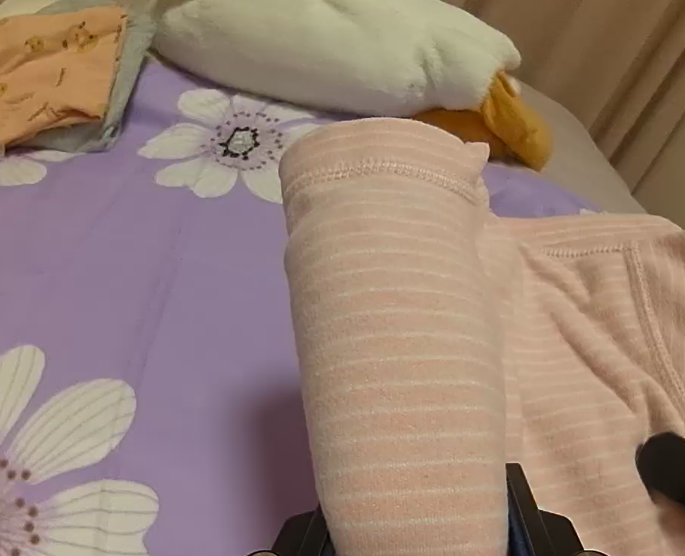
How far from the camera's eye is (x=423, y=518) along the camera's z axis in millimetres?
76

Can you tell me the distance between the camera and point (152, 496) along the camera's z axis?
0.19m

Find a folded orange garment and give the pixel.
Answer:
(33, 77)

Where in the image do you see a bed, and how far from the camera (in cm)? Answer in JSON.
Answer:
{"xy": [59, 264], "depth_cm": 31.2}

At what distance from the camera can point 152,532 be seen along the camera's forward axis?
0.18 meters

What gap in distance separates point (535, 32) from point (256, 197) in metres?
1.12

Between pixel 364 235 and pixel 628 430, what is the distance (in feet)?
0.34

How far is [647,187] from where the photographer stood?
1.26m

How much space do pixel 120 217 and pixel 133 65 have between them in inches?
9.23

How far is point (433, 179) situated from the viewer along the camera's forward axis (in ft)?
0.40

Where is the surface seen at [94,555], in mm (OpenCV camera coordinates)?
(-118, 113, 157)

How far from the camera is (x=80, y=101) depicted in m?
0.41

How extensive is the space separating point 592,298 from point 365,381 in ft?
0.34

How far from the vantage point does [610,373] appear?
0.440 feet

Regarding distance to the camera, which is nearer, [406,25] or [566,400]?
[566,400]

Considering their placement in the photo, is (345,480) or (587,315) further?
(587,315)

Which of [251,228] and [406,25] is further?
[406,25]

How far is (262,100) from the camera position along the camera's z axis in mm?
562

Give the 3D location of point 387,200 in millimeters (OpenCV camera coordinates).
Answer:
(11, -19, 114)
